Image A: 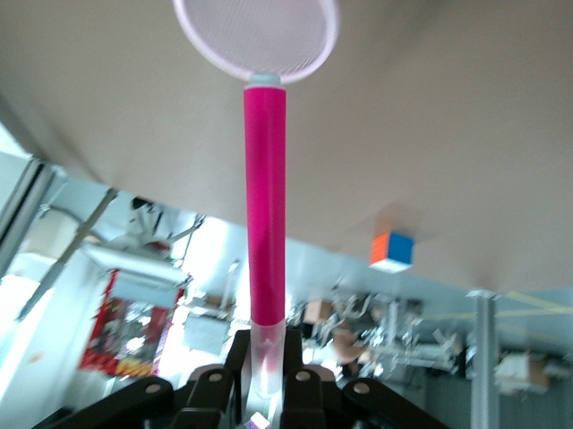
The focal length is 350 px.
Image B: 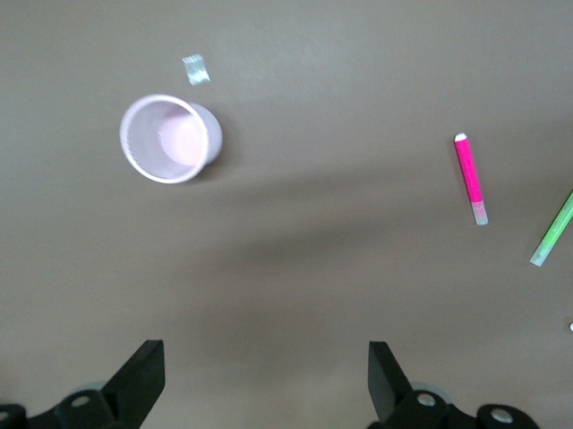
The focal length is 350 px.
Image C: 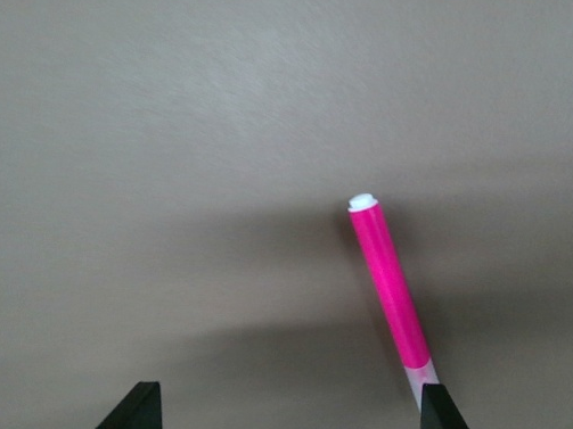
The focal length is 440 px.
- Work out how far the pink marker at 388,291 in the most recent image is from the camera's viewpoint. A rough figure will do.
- I'd estimate 225 mm.
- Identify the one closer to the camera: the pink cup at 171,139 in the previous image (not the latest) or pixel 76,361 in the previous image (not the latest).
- The pink cup at 171,139 in the previous image (not the latest).
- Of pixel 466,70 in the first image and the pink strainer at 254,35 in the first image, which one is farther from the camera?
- Pixel 466,70 in the first image, I'd say.
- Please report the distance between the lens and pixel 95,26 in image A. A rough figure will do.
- 340 mm, roughly.
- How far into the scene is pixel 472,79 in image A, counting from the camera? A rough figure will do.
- 313 mm, roughly.
